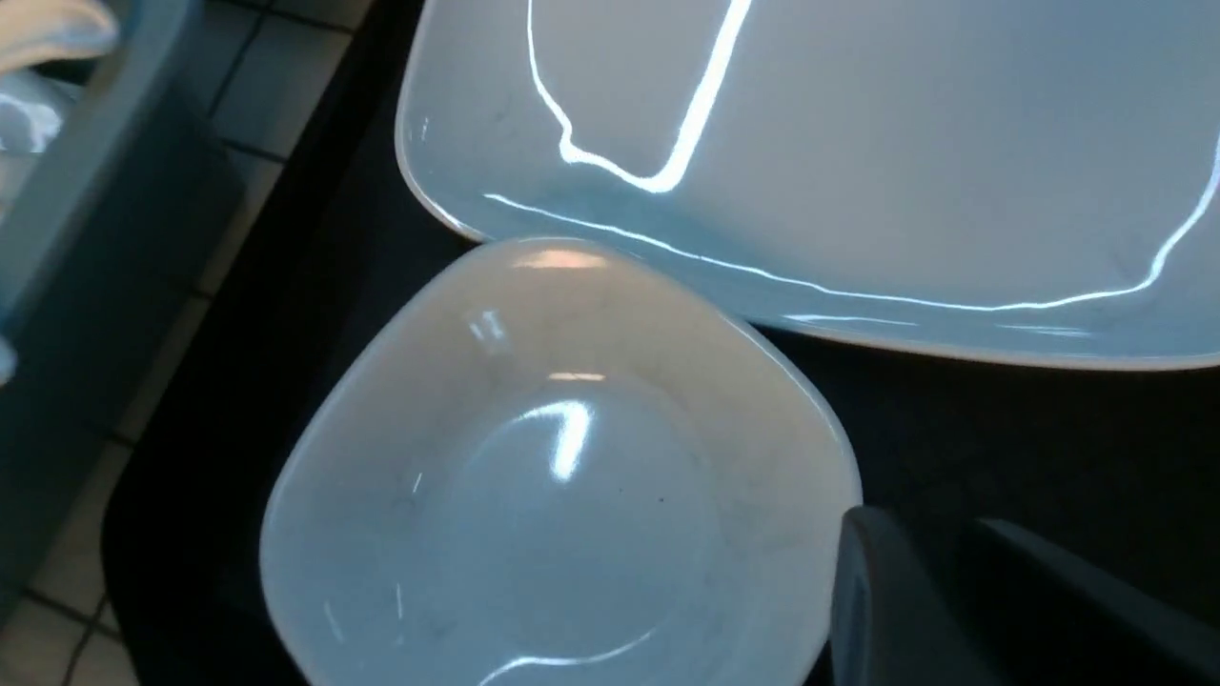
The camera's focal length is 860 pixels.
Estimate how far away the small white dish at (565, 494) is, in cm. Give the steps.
Actual size ~ 13.2 cm
Opposite edges: (287, 462), (854, 462)
Size in the image = 854 - 287 = 567 px
Distance from the camera = focal length * actual size / size in the image = 860 * 13.2 / 567 = 20.0 cm
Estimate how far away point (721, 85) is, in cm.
24.3
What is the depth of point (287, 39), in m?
0.276
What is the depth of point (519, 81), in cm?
24.9
